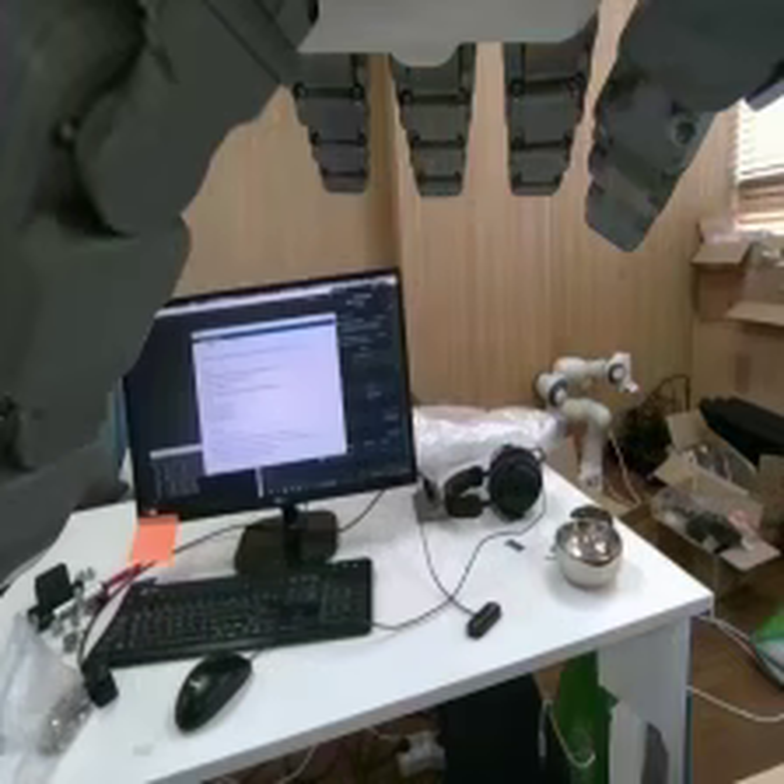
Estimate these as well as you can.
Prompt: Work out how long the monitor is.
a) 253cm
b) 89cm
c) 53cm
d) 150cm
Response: c) 53cm

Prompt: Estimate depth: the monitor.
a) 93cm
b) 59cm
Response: a) 93cm

